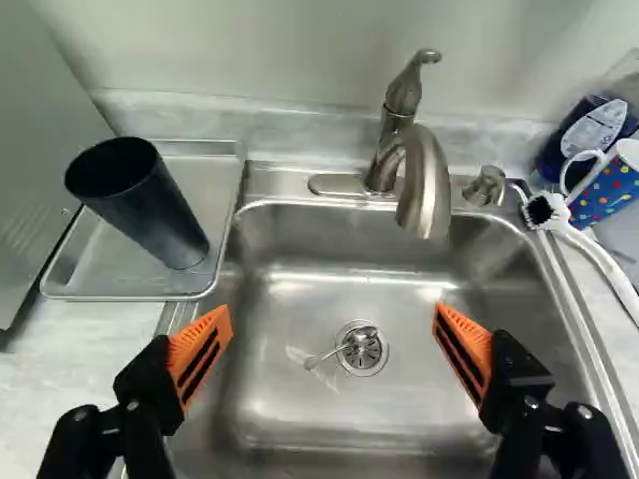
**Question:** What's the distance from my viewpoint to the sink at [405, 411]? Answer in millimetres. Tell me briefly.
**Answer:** The depth of the sink at [405, 411] is 462 mm.

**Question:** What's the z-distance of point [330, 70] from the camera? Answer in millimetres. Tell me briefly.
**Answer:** In camera coordinates, point [330, 70] has a depth of 426 mm.

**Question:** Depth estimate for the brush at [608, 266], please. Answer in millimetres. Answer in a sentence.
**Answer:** Measured from the camera, the brush at [608, 266] is 383 mm away.

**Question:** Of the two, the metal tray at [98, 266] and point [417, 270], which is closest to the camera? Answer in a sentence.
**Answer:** Between point [417, 270] and the metal tray at [98, 266], the nearer to the camera turns out to be the metal tray at [98, 266].

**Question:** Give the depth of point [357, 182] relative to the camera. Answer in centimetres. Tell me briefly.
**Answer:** Point [357, 182] sits 48.4 cm from the camera.

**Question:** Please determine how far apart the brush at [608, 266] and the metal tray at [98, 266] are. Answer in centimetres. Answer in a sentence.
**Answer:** The estimated distance from the metal tray at [98, 266] to the brush at [608, 266] is 79.1 cm.

